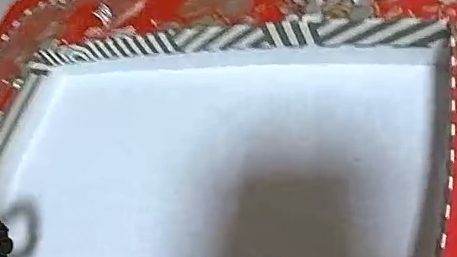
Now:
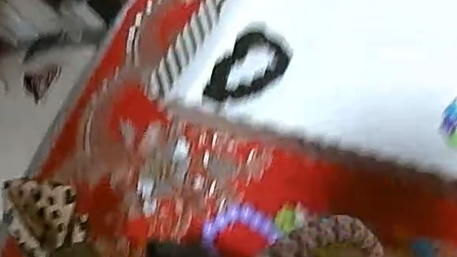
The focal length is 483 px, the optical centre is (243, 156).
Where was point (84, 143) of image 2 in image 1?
out of view
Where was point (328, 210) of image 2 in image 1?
out of view
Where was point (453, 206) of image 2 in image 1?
out of view
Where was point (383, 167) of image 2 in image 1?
out of view
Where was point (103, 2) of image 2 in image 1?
out of view
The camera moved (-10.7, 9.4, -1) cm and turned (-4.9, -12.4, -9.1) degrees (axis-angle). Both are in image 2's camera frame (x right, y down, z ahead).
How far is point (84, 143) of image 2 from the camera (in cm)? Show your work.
Match in image 1: out of view, so can't triangulate
Estimated depth ≈ 43.3 cm
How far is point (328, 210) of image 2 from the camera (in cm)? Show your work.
Match in image 1: out of view, so can't triangulate
Estimated depth ≈ 27.1 cm
